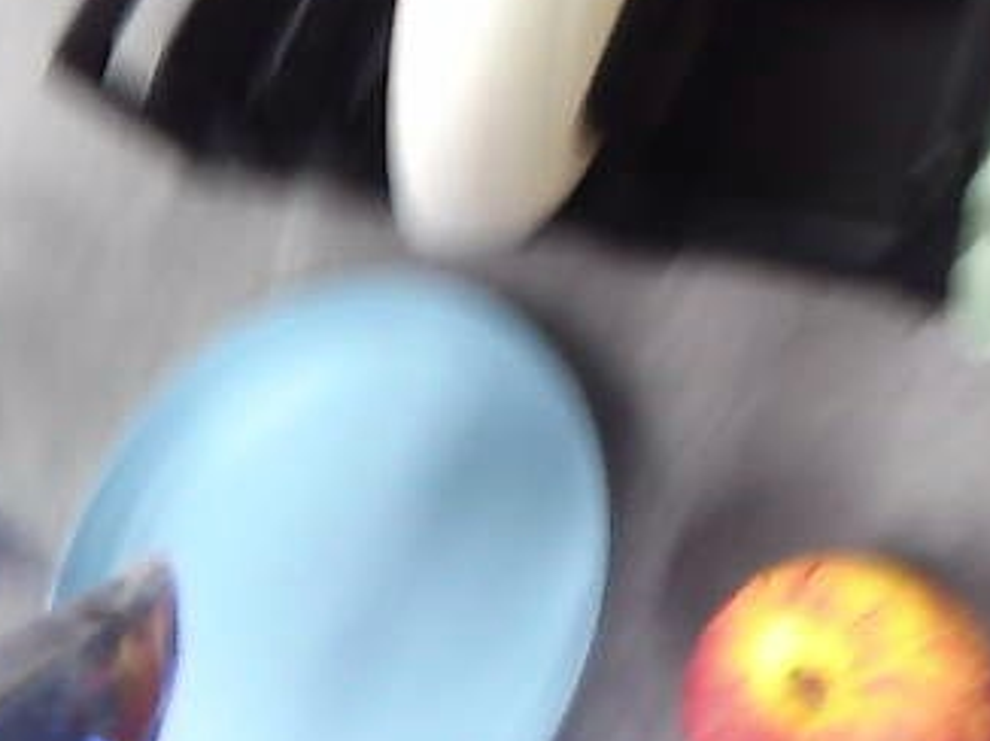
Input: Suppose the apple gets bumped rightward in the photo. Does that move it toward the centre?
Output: no
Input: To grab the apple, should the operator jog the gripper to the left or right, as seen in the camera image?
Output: right
